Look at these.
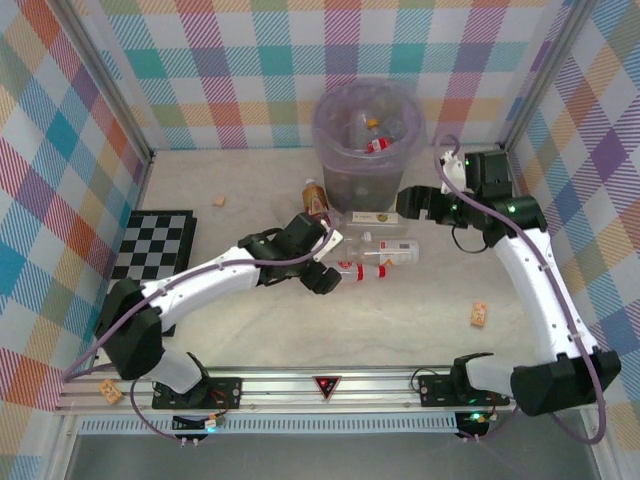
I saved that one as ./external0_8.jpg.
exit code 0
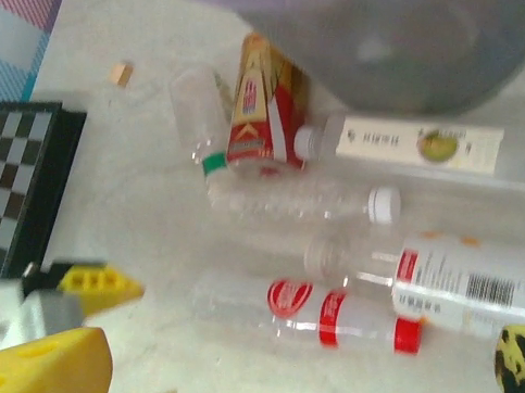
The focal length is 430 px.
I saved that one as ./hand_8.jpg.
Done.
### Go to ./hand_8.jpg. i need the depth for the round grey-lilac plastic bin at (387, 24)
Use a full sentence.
The z-distance from the camera to the round grey-lilac plastic bin at (387, 24) is 9.4 in.

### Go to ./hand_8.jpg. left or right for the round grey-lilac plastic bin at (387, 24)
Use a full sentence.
The lateral correction needed for the round grey-lilac plastic bin at (387, 24) is to the right.

